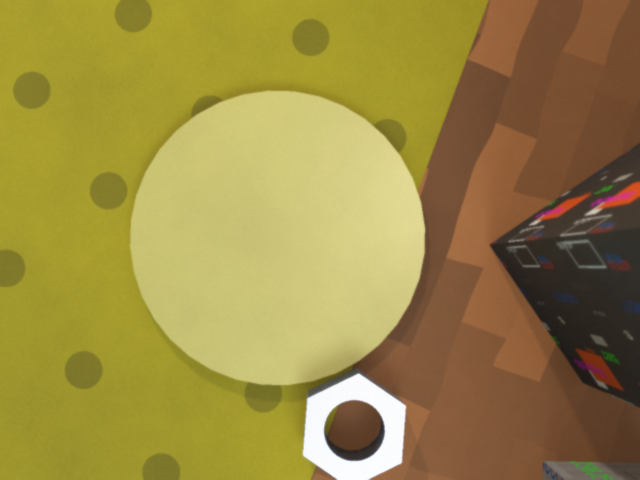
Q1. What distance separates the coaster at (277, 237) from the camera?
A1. Close to 291 millimetres.

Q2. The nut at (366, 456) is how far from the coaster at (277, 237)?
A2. Around 79 millimetres.

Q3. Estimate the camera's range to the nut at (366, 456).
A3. Around 280 millimetres.

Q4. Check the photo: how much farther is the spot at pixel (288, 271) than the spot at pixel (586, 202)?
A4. I'd say 52 millimetres.

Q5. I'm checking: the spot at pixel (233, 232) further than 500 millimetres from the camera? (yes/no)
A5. no

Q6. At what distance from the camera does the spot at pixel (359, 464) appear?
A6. Somewhere near 276 millimetres.

